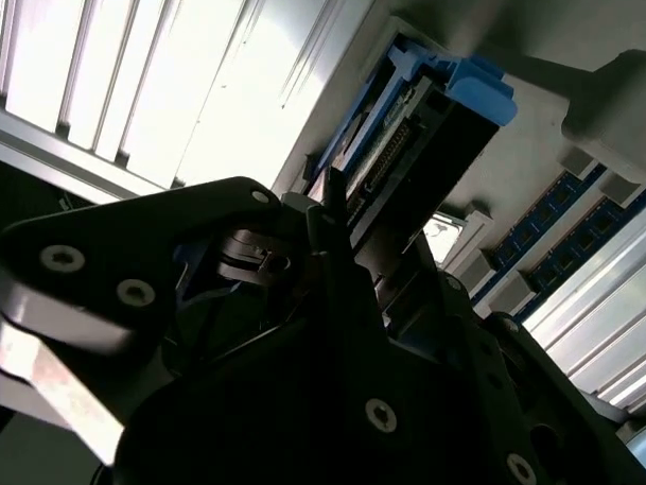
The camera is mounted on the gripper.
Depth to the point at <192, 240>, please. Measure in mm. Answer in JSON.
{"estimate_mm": 90}

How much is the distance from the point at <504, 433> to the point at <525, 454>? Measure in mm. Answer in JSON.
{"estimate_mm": 4}

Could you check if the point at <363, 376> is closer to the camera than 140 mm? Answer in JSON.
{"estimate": true}

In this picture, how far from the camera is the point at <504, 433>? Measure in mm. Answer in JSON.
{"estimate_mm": 74}

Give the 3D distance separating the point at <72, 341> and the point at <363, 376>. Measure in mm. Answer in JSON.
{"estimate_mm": 48}

